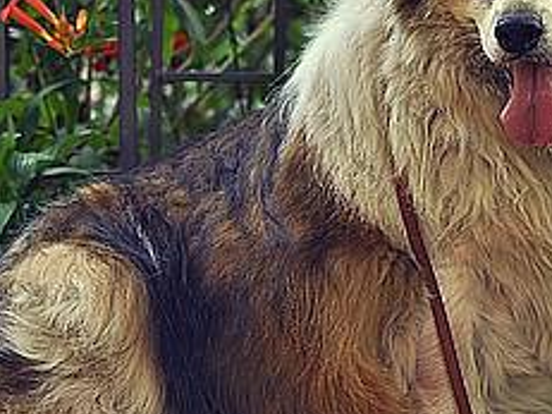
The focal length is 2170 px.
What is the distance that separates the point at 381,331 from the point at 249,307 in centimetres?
26

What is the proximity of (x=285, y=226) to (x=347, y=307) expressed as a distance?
0.19m

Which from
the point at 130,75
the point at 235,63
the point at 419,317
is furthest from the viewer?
the point at 235,63

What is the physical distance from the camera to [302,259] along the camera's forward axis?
387 cm

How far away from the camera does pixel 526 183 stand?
3801 millimetres

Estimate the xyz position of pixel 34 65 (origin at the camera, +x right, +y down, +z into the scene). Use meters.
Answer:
(-0.64, -0.37, 5.79)

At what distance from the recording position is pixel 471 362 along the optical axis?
3.81 m

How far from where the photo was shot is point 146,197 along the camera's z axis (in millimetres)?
4081

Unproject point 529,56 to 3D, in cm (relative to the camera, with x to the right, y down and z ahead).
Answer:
(42, -25, 358)

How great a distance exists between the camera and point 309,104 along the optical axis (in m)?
3.90

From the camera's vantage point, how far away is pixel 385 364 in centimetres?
383

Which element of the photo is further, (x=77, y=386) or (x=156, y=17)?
(x=156, y=17)

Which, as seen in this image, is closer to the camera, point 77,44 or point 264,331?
point 264,331

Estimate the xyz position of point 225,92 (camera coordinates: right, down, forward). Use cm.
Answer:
(-15, -34, 643)

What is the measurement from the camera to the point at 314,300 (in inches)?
152

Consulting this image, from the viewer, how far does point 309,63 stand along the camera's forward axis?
12.9ft

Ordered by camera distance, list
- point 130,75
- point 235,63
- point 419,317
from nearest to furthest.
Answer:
point 419,317
point 130,75
point 235,63

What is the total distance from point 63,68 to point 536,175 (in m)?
2.33

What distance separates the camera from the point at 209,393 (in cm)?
398

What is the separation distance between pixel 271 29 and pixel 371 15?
2546mm

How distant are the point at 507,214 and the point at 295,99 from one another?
45 centimetres

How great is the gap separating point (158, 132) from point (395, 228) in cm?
127
